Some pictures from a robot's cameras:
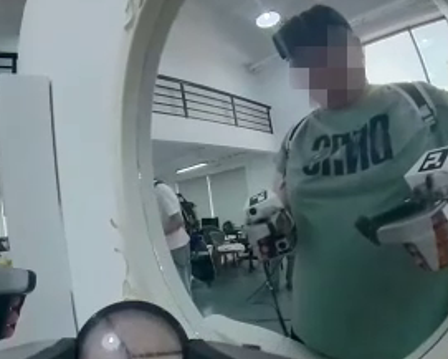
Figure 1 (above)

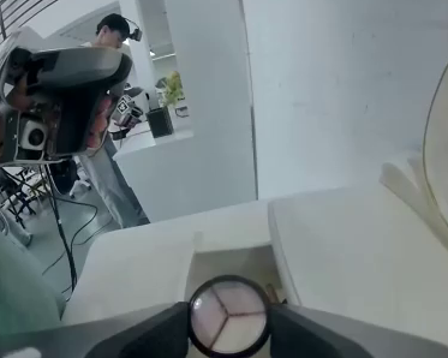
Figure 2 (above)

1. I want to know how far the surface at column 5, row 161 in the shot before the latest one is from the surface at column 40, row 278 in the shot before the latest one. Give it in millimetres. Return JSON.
{"answer_mm": 544}
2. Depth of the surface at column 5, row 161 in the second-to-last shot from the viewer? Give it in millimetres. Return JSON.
{"answer_mm": 782}
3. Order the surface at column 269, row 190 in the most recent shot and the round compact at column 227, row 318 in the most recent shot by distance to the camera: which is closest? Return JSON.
{"answer": "round compact at column 227, row 318 in the most recent shot"}
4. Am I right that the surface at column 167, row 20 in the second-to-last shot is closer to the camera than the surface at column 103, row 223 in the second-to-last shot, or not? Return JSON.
{"answer": true}
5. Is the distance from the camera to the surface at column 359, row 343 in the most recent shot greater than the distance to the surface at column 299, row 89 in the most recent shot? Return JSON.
{"answer": false}
